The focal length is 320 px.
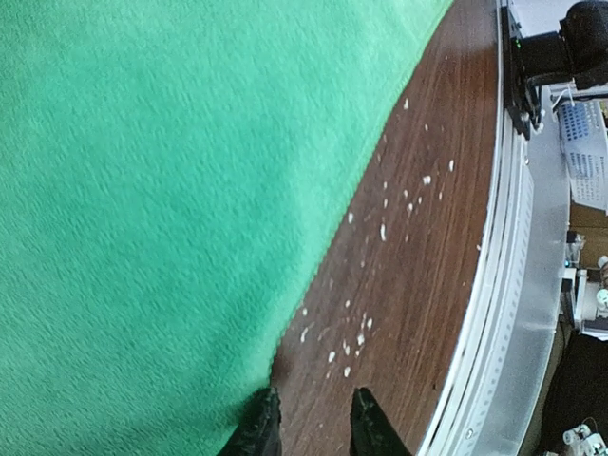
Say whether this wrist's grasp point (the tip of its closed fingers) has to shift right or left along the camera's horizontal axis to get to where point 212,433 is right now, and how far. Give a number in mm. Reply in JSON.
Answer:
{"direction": "left", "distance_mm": 33}

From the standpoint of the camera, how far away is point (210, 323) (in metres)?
0.087

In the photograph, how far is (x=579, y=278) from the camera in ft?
2.219

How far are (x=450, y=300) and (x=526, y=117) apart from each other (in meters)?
0.243

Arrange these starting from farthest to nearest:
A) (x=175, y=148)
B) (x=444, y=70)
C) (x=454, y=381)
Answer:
(x=454, y=381) > (x=444, y=70) > (x=175, y=148)

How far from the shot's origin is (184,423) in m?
0.081

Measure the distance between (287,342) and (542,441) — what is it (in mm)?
987

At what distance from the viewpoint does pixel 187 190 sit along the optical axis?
0.268 feet

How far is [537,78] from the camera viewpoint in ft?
0.869

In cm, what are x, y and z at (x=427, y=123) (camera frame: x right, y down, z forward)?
(6.4, -6.3, 16.2)

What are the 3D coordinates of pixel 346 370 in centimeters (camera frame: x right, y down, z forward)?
(1.5, 5.6, 12.7)

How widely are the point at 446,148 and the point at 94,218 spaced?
0.591 ft

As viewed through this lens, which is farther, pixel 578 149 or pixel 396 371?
pixel 578 149

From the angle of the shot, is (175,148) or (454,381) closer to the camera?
(175,148)

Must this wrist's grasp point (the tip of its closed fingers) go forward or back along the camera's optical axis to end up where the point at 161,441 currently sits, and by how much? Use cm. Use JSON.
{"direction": "back", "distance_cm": 1.8}

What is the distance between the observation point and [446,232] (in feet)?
0.574

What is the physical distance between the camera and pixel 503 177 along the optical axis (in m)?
0.244

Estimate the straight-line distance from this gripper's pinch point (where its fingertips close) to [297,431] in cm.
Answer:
3.2

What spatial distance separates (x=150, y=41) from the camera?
70 mm

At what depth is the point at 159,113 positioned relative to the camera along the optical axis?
7.5 centimetres

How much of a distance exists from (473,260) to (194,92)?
0.657ft

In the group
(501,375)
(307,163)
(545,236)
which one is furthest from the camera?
(545,236)

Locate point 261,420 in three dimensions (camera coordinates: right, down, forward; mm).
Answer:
(-13, 47, 72)

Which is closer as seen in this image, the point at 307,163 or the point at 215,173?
the point at 215,173

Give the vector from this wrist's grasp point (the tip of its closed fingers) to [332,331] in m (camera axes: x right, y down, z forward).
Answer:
(0.007, -0.017, 0.028)

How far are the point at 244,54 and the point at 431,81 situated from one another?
4.92 inches

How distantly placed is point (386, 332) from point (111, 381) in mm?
116
